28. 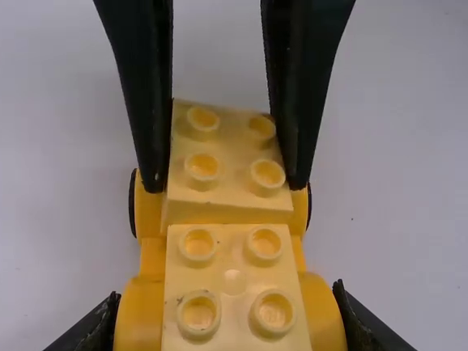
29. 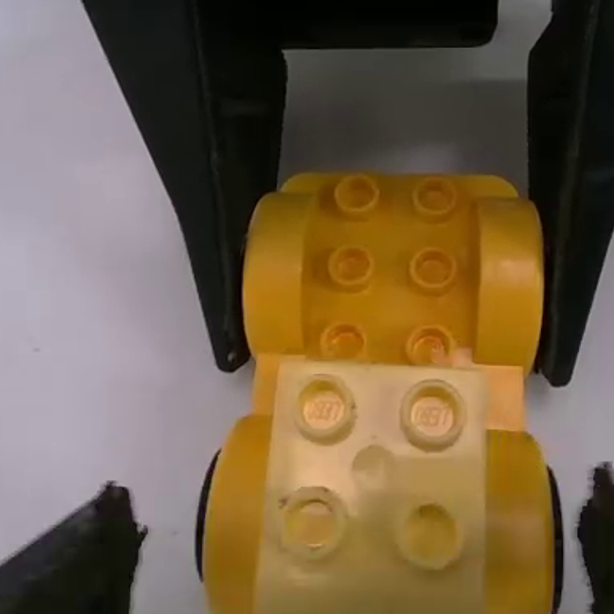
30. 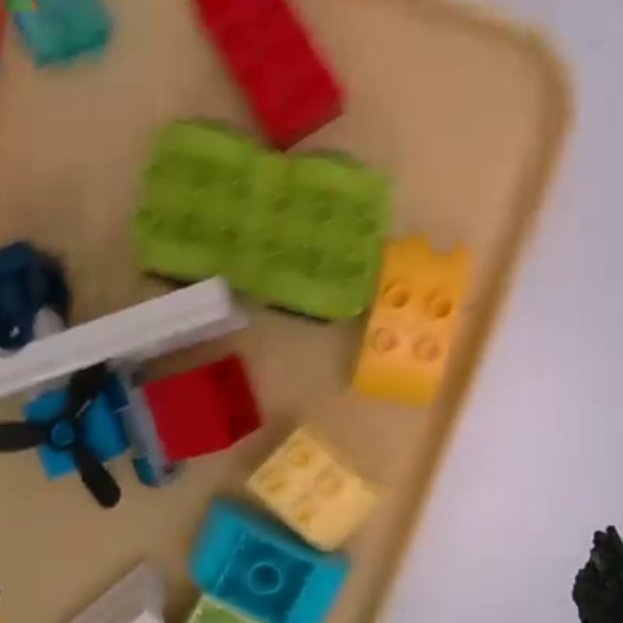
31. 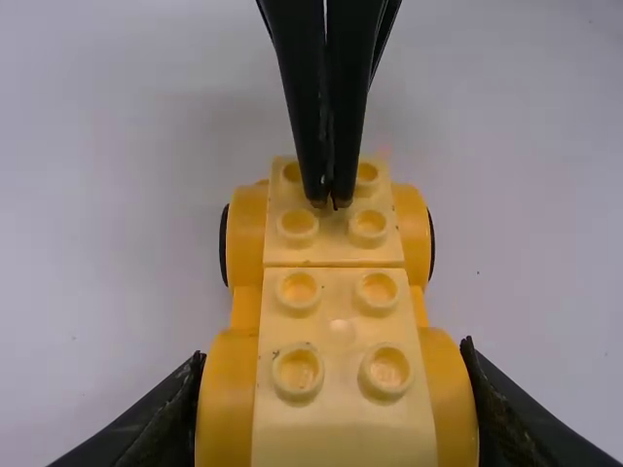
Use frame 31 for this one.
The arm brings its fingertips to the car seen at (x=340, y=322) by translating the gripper 0 centimetres right, 2 centimetres up and 1 centimetre back.
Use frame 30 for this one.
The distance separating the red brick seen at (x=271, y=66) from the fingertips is 20 centimetres.
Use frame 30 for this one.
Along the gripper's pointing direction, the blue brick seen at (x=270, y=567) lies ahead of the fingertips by 11 centimetres.
